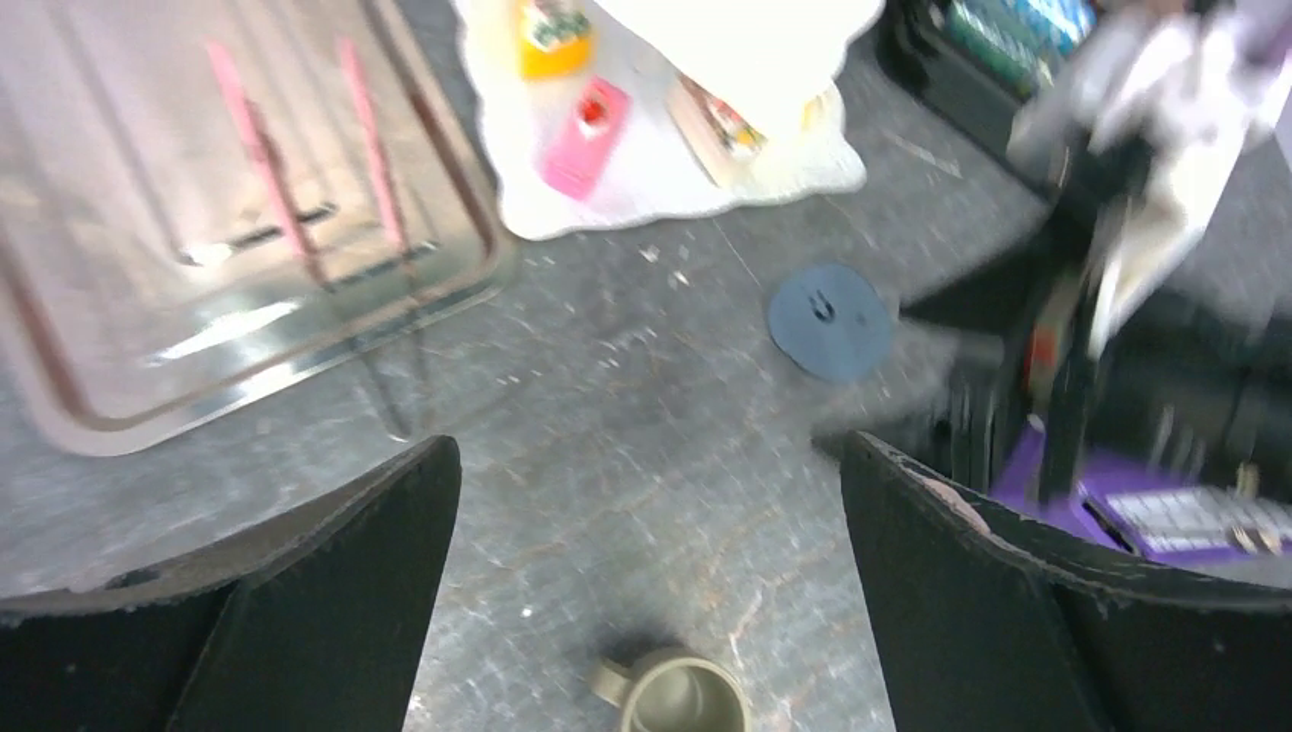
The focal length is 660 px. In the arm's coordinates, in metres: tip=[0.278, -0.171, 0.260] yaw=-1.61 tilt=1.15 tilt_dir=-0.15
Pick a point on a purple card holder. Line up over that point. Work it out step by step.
Purple card holder: pixel (1132, 510)
Going straight down, the gripper lands at: (557, 504)
Error right in the image ~ 0.321 m
Error up in the image ~ -0.007 m
Image right, in the arm's axes = (cos(yaw), sin(yaw)) = (cos(-1.61), sin(-1.61)) = (-0.039, -0.999)
Image up, in the arm's axes = (-sin(yaw), cos(yaw)) = (0.999, -0.039)
Move = error right * image right + error up * image up = 0.321 * (-0.039, -0.999) + (-0.007) * (0.999, -0.039) = (-0.020, -0.320) m
Goal = tip + move = (0.278, -0.171) + (-0.020, -0.320) = (0.258, -0.491) m
Distance to move = sqrt((-0.020)**2 + (-0.320)**2) = 0.321 m
Lined up before the move (within 0.02 m)? 0.321 >= 0.02, so no
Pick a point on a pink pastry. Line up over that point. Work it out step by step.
Pink pastry: pixel (576, 159)
Going straight down, the gripper lands at: (557, 504)
Error right in the image ~ 0.002 m
Error up in the image ~ 0.197 m
Image right, in the arm's axes = (cos(yaw), sin(yaw)) = (cos(-1.61), sin(-1.61)) = (-0.039, -0.999)
Image up, in the arm's axes = (-sin(yaw), cos(yaw)) = (0.999, -0.039)
Move = error right * image right + error up * image up = 0.002 * (-0.039, -0.999) + 0.197 * (0.999, -0.039) = (0.197, -0.010) m
Goal = tip + move = (0.278, -0.171) + (0.197, -0.010) = (0.475, -0.181) m
Distance to move = sqrt(0.197**2 + (-0.010)**2) = 0.197 m
Lined up before the move (within 0.02 m)? 0.197 >= 0.02, so no
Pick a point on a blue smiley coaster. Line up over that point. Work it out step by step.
Blue smiley coaster: pixel (828, 313)
Going straight down, the gripper lands at: (557, 504)
Error right in the image ~ 0.179 m
Error up in the image ~ 0.127 m
Image right, in the arm's axes = (cos(yaw), sin(yaw)) = (cos(-1.61), sin(-1.61)) = (-0.039, -0.999)
Image up, in the arm's axes = (-sin(yaw), cos(yaw)) = (0.999, -0.039)
Move = error right * image right + error up * image up = 0.179 * (-0.039, -0.999) + 0.127 * (0.999, -0.039) = (0.120, -0.184) m
Goal = tip + move = (0.278, -0.171) + (0.120, -0.184) = (0.398, -0.355) m
Distance to move = sqrt(0.120**2 + (-0.184)**2) = 0.220 m
Lined up before the move (within 0.02 m)? 0.220 >= 0.02, so no
